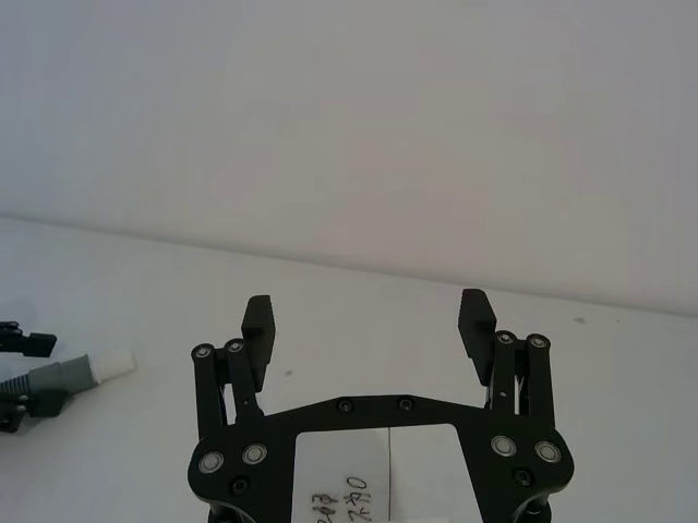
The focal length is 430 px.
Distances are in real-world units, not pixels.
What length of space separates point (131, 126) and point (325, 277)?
25.6cm

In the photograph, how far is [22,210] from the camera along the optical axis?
0.531 metres

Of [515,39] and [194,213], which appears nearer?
[515,39]

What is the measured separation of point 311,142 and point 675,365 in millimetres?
377

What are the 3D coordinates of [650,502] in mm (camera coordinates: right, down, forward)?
(183, 147, 259)

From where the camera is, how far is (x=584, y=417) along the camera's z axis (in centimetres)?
31.0

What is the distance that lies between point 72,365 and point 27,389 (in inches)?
1.11

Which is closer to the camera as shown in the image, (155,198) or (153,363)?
(153,363)

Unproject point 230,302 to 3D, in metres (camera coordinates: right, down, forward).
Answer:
(-0.113, 0.038, 0.402)

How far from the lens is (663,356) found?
36.7 cm

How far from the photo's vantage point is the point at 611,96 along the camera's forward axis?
34.2 cm

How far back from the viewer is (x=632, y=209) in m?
0.386

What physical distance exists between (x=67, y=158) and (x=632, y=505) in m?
0.598

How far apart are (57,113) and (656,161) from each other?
0.582 m

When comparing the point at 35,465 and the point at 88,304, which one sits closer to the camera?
the point at 35,465

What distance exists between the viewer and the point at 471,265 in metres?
0.448

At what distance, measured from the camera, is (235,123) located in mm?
419

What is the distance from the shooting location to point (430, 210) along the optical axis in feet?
1.393

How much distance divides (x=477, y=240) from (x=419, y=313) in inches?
3.86

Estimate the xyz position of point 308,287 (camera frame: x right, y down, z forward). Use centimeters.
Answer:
(-4.3, 2.6, 42.8)

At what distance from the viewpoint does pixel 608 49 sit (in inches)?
12.85
